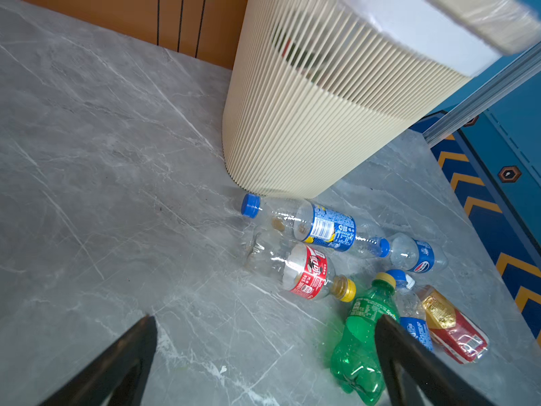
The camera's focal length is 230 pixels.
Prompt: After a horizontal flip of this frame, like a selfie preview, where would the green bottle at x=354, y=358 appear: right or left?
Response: Left

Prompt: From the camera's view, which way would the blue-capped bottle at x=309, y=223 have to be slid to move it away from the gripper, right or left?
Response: Right

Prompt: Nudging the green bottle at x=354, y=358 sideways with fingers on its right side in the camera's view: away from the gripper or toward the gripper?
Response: Toward the gripper

